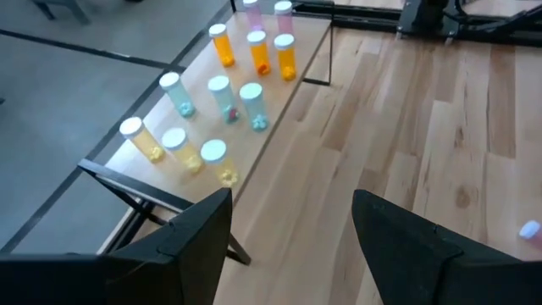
In this image, which way should the gripper move vertically to get closer to the pink bottle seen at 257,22? Answer up or down. up
What's the sideways direction that gets the gripper clear of the pink bottle? right
On the screen, to get to the pink bottle, which vertical direction does the white cap seen at 213,148 need to take? up
